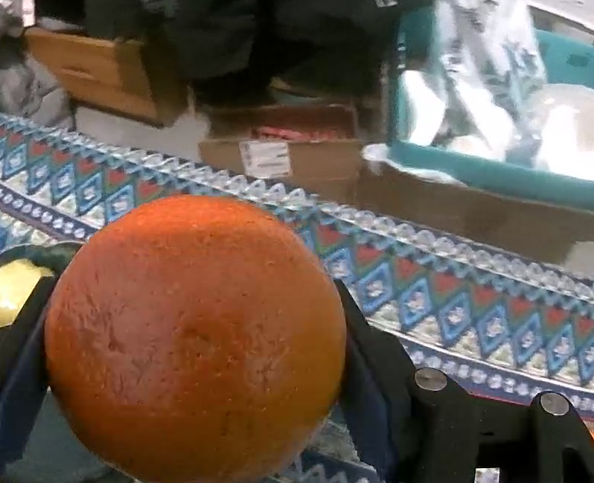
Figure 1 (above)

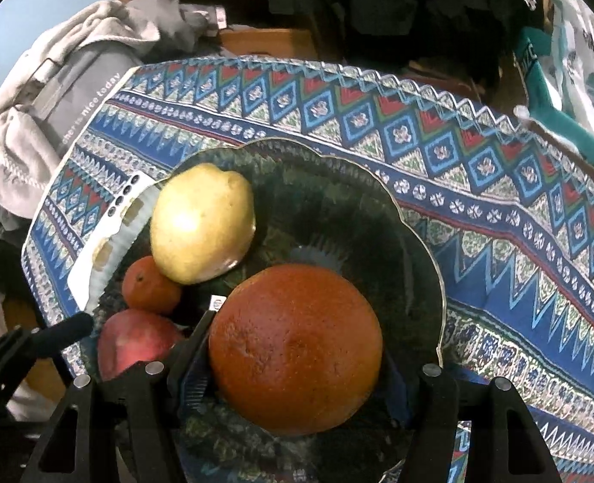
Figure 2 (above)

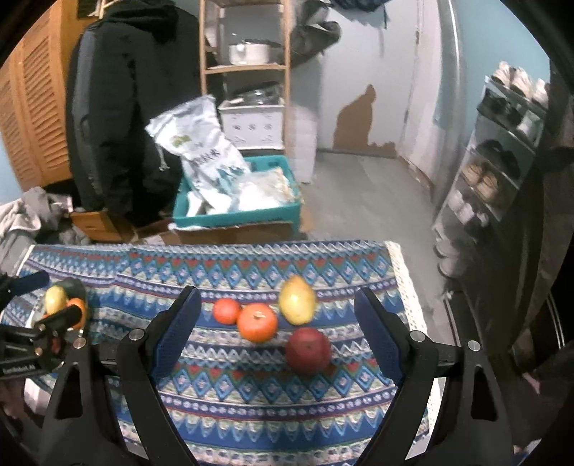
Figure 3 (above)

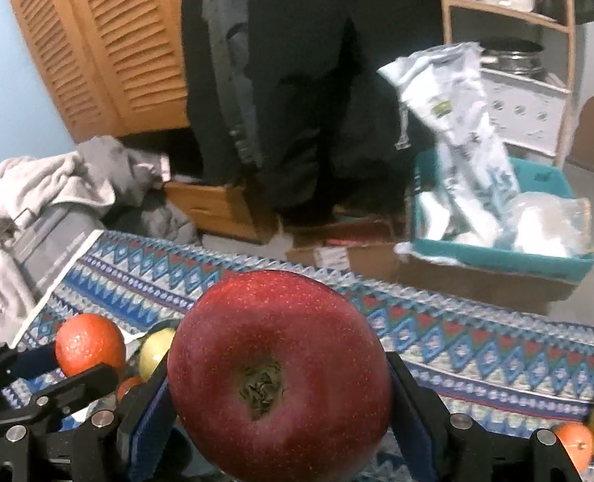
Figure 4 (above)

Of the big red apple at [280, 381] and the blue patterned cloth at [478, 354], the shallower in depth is the big red apple.
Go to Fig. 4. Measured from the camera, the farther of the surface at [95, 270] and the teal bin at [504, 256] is the surface at [95, 270].
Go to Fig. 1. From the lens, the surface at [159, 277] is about 7.9 cm away.
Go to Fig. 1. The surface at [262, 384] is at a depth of 7.8 cm.
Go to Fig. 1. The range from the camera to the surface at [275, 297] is 8.1 cm.
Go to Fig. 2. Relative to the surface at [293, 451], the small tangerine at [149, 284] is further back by 2.7 cm.
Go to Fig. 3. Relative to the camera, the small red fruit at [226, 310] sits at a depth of 32.9 cm.
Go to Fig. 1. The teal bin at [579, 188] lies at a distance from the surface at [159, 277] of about 52.5 cm.
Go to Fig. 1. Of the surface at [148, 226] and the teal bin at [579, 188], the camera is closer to the surface at [148, 226].
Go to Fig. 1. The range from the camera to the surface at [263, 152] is 73.0 cm.
